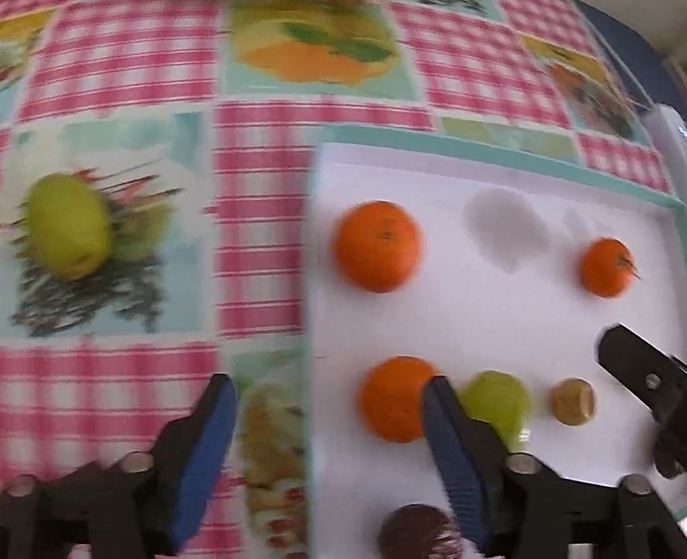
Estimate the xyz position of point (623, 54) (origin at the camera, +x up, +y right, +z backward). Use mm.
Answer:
(266, 339, -355)

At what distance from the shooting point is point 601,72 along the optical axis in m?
0.319

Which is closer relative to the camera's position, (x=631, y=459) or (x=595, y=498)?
(x=595, y=498)

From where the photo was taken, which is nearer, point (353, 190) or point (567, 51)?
point (353, 190)

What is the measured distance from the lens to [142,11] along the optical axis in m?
0.211

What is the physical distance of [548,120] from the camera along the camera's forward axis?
0.833 feet

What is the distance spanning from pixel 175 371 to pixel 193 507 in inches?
4.01

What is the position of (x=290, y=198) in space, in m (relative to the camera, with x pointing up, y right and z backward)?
(0.040, -0.026, -0.199)

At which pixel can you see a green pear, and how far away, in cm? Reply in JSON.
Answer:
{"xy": [495, 399], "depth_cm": 15.6}

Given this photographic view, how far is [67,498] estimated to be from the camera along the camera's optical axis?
0.197ft

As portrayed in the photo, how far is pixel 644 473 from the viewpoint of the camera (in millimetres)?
202

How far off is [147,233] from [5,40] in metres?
0.209

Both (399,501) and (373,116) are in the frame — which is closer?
(399,501)

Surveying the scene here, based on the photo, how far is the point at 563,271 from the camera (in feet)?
0.730

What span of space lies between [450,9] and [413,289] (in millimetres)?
253

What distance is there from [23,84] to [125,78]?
7.4 centimetres

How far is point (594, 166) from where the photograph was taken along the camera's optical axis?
0.837ft

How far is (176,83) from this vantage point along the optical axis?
197 mm
